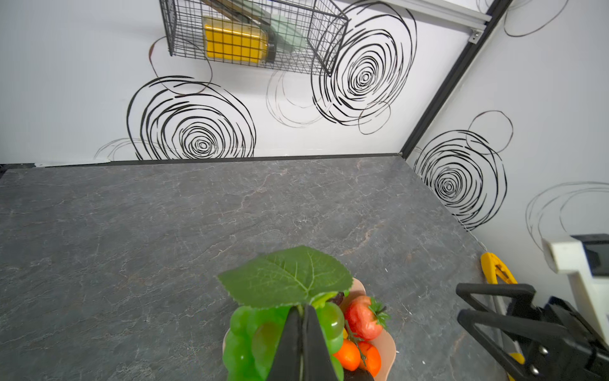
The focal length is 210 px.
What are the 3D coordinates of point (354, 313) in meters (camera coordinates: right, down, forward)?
(0.082, 0.178, 0.338)

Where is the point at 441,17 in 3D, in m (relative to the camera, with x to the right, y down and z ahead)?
(0.348, -0.415, 0.535)

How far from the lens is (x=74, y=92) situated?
17.78 inches

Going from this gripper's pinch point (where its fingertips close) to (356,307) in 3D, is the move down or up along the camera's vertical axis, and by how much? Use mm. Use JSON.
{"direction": "down", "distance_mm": 118}

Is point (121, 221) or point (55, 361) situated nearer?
point (55, 361)

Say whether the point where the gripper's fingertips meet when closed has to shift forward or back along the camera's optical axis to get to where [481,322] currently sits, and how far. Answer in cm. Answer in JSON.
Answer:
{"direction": "forward", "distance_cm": 13.3}

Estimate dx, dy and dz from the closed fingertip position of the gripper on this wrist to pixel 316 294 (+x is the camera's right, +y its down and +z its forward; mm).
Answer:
(7, -8, 2)

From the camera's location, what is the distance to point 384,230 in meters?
0.574

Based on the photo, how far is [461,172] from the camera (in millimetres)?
703

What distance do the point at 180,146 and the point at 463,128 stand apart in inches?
34.31

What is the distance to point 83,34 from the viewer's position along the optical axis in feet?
1.311

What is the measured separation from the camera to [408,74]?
65.5 centimetres

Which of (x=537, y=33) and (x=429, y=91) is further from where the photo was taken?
(x=429, y=91)

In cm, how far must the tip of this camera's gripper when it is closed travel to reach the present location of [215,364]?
32.5

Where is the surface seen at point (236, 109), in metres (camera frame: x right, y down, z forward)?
(-0.180, -0.215, 0.578)

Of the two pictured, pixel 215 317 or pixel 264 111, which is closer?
pixel 215 317

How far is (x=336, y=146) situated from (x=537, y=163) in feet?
1.732

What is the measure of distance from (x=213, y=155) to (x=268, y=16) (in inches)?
15.96

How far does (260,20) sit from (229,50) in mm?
68

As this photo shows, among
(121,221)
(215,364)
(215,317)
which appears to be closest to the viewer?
(215,364)

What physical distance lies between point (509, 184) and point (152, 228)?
902mm

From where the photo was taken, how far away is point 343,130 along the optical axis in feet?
2.386

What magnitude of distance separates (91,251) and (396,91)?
85.3 centimetres

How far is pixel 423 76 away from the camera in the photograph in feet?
2.214

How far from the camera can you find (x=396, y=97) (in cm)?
70.3

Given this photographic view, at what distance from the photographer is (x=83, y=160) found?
0.527 metres

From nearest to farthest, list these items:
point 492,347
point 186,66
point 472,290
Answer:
point 492,347 < point 472,290 < point 186,66
